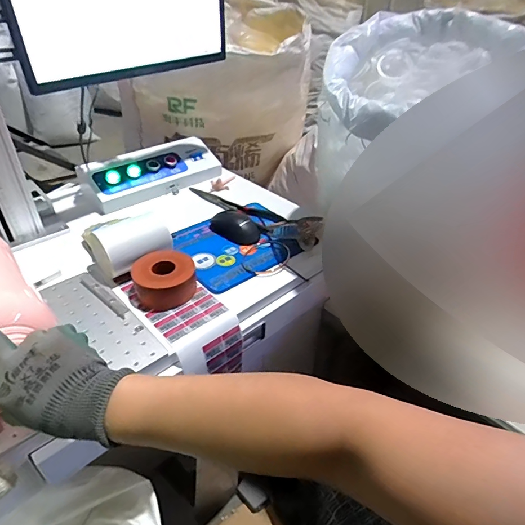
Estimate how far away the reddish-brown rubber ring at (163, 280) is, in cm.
62.5
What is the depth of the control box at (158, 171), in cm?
94.0
